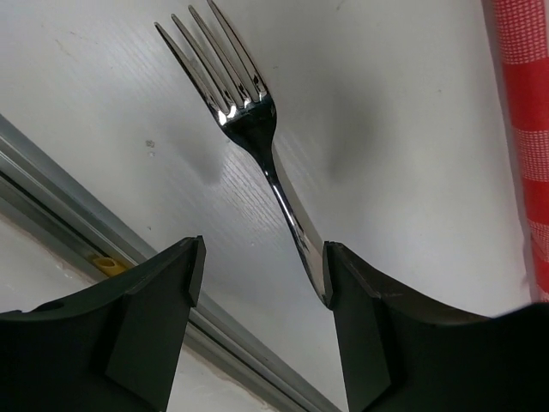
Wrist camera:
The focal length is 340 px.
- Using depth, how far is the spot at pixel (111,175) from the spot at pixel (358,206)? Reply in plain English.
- Roughly 0.126 metres in a straight line.
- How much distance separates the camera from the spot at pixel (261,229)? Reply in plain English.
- Estimated at 0.186 metres.
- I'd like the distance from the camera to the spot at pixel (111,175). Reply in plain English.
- Roughly 0.164 metres.
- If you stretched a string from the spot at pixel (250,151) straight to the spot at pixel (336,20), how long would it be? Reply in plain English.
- Best guess: 0.063 metres.
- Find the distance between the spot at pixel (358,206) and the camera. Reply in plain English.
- The depth is 0.177 metres.
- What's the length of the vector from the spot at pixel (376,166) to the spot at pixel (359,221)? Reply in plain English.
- Best guess: 0.035 metres.
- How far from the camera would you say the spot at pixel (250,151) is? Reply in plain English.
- The camera is 0.153 metres from the spot at pixel (250,151).
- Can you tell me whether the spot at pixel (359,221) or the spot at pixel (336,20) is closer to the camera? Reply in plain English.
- Closer: the spot at pixel (336,20)
